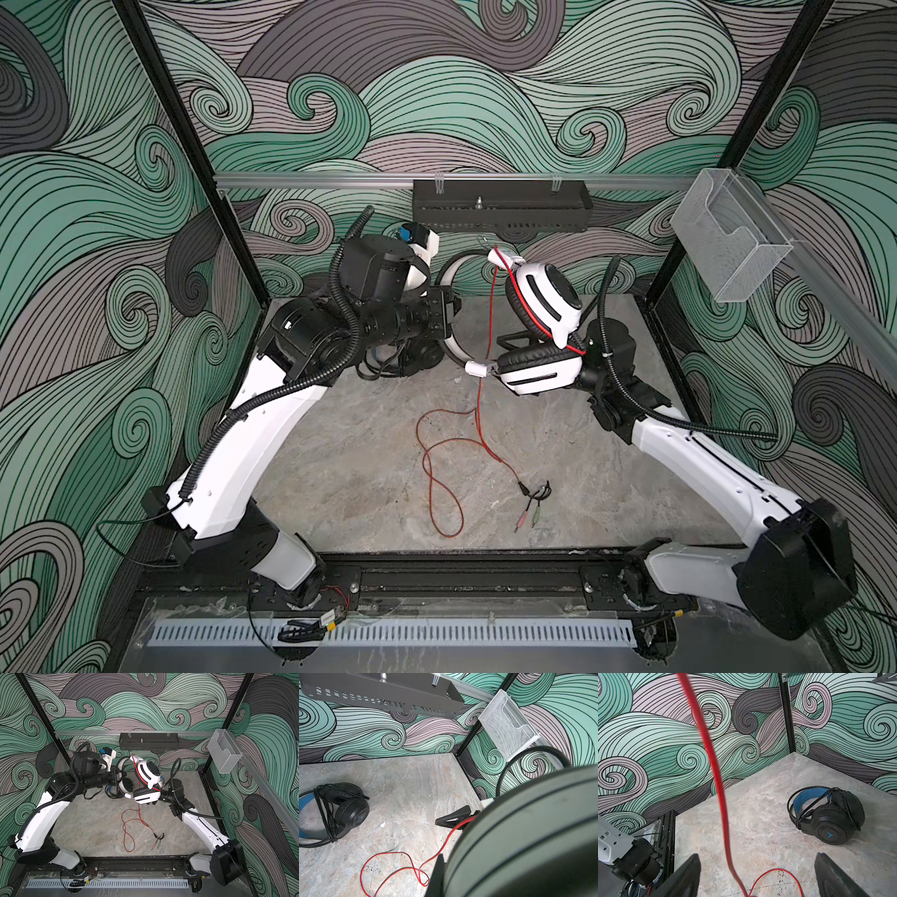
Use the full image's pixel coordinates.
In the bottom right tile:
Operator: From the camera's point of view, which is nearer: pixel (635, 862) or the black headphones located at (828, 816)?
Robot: black headphones located at (828, 816)
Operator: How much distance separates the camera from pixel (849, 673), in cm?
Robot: 41.6
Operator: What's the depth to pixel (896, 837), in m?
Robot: 0.343
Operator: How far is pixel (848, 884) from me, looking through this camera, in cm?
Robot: 6.6
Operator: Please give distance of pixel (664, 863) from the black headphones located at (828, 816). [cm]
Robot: 53.4
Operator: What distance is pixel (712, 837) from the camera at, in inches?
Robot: 21.4
